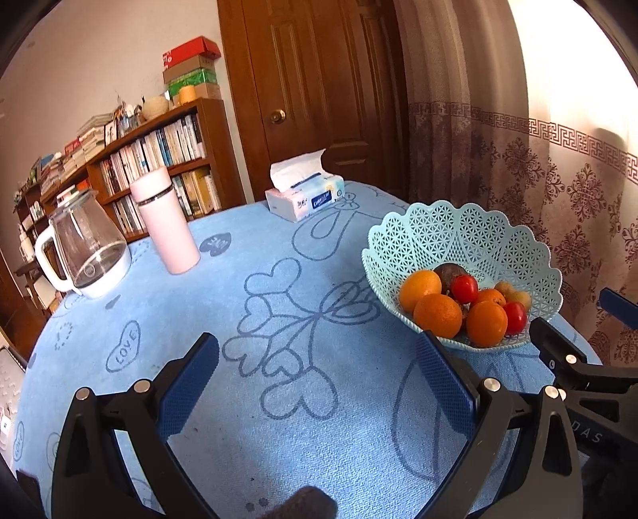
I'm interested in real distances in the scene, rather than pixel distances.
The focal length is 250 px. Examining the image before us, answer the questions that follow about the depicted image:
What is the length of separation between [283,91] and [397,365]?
1.15 metres

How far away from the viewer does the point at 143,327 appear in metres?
0.25

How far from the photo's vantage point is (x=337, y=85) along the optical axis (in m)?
0.90

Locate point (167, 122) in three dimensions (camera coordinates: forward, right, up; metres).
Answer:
(0.808, -0.660, 0.622)

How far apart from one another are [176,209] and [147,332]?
179 mm

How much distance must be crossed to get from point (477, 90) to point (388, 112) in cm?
51.0

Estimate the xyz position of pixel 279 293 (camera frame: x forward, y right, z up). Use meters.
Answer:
(0.275, -0.042, -0.034)

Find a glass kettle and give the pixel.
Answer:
(86, 252)

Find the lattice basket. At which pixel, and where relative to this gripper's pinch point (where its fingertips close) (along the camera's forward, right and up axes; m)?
(459, 236), offset (0.147, 0.184, 0.070)

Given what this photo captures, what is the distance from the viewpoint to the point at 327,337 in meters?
0.22

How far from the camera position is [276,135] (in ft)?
3.39

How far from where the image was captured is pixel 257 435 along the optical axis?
14.7 cm

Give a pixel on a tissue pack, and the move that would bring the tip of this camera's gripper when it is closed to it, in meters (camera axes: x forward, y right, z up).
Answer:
[305, 196], offset (0.279, -0.019, 0.149)

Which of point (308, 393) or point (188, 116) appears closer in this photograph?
point (308, 393)

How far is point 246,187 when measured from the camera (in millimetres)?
1175

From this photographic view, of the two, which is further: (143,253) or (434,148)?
(434,148)

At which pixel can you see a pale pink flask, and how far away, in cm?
[166, 222], 30.0 cm

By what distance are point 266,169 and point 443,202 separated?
1.01m

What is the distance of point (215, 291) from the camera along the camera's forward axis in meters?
0.29

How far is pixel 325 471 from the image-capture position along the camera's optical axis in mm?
121

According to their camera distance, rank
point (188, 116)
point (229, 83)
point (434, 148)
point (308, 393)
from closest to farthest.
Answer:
point (308, 393)
point (434, 148)
point (188, 116)
point (229, 83)
